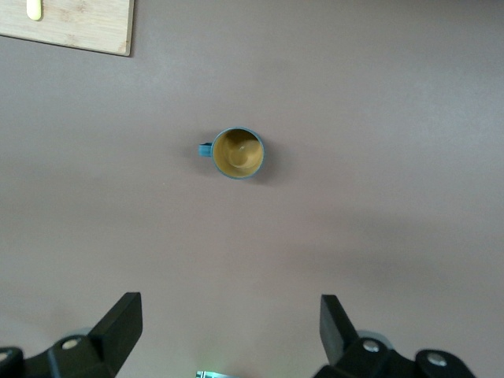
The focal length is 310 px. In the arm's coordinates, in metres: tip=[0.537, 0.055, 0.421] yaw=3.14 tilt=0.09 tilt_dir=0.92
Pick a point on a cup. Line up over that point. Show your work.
Cup: at (235, 151)
Spot straight below the gripper: (257, 180)
Gap right in the picture ≈ -0.041 m
Gap up in the picture ≈ 0.055 m
Picture right, in the arm's axes = (cos(yaw), sin(yaw)) = (cos(3.14), sin(3.14)) = (-1.000, 0.002)
Picture up, in the arm's axes = (-sin(yaw), cos(yaw)) = (-0.002, -1.000)
Move = gap right × picture right + gap up × picture up = -0.041 × (-1.000, 0.002) + 0.055 × (-0.002, -1.000) = (0.041, -0.055) m
Goal = tip + move = (0.537, 0.055) + (0.041, -0.055) = (0.578, 0.000) m
Length of the move = √(0.041² + (-0.055)²) = 0.069 m
Lined up before moving (within 0.02 m)? 0.069 ≥ 0.02, so no
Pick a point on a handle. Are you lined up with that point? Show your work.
Handle: at (205, 149)
Spot straight below the gripper: (257, 180)
Gap right in the picture ≈ -0.079 m
Gap up in the picture ≈ 0.064 m
Picture right, in the arm's axes = (cos(yaw), sin(yaw)) = (cos(3.14), sin(3.14)) = (-1.000, 0.002)
Picture up, in the arm's axes = (-sin(yaw), cos(yaw)) = (-0.002, -1.000)
Move = gap right × picture right + gap up × picture up = -0.079 × (-1.000, 0.002) + 0.064 × (-0.002, -1.000) = (0.079, -0.064) m
Goal = tip + move = (0.537, 0.055) + (0.079, -0.064) = (0.616, -0.009) m
Length of the move = √(0.079² + (-0.064)²) = 0.102 m
Lined up (within 0.02 m)? 0.102 ≥ 0.02, so no
